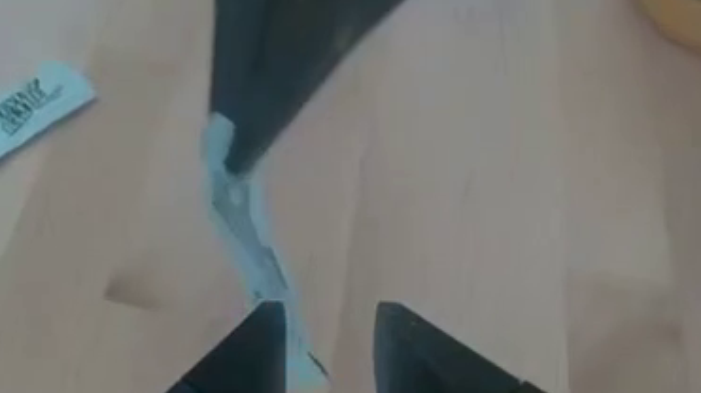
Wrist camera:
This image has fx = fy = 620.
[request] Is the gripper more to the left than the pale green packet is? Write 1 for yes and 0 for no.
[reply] 0
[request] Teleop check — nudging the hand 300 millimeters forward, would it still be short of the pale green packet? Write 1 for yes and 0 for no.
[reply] 0
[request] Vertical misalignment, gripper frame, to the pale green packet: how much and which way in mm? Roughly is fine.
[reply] 20 up
